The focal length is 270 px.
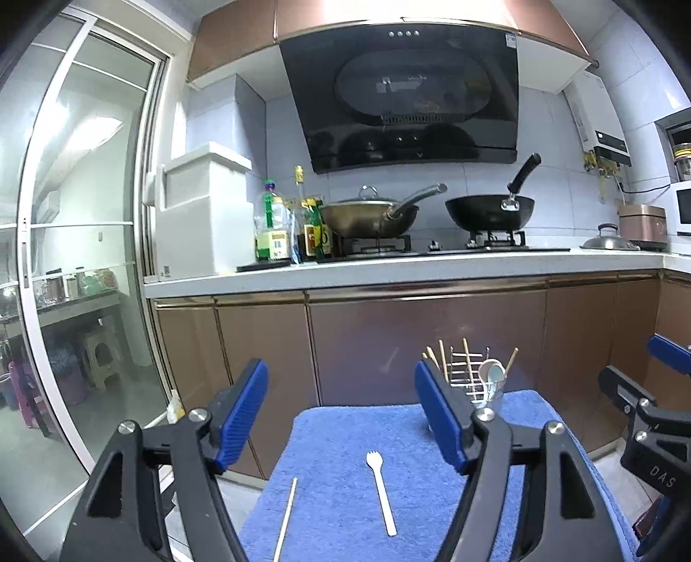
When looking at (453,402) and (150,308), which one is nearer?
(453,402)

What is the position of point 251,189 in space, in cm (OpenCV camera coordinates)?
(-36.2, -40.9, 97.3)

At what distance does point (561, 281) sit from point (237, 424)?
0.678 meters

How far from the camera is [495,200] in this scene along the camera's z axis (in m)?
0.619

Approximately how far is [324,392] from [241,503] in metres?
0.618

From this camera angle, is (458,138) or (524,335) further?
(458,138)

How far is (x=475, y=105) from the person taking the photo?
2.047 ft

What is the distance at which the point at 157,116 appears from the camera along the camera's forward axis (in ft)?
2.456

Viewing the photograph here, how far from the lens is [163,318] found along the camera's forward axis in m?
0.690

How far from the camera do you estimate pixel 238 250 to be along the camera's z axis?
2.343 ft

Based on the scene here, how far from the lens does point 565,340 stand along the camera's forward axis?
0.483 meters

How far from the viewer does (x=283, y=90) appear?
976 millimetres

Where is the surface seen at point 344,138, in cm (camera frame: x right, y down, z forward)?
(1.2, -58.7, 90.7)

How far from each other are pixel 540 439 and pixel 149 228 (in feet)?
3.849

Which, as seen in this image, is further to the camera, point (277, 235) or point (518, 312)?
point (277, 235)

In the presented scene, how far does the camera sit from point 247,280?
0.597 meters

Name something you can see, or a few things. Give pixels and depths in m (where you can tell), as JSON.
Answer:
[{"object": "towel", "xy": [340, 509], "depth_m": 0.304}, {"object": "holder", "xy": [481, 385], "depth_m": 0.444}, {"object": "white plastic fork", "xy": [380, 491], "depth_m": 0.334}, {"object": "single chopstick", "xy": [286, 516], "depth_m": 0.286}, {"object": "glass sliding door", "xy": [87, 241]}, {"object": "white counter", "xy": [388, 268], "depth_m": 0.531}]

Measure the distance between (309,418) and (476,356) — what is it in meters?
0.408
